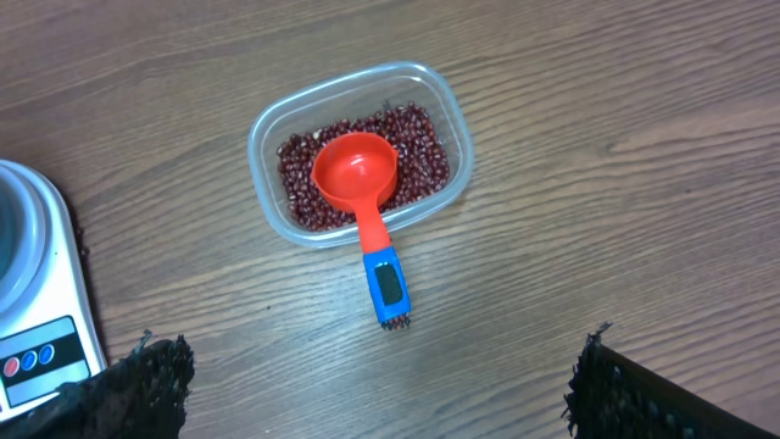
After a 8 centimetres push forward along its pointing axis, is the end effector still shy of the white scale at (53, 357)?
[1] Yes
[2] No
1
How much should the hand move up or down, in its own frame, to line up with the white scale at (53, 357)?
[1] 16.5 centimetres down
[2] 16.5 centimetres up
1
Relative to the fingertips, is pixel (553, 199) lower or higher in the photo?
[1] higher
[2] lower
1
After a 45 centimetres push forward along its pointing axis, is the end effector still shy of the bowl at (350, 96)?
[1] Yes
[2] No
2
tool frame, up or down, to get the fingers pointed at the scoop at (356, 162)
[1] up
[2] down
2
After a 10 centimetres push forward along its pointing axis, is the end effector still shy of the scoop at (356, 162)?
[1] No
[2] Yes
2
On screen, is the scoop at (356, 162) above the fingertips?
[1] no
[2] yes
2
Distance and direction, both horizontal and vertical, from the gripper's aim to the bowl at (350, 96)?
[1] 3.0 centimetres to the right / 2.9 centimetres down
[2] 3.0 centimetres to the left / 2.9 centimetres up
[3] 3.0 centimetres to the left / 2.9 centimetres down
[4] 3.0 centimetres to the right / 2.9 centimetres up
2
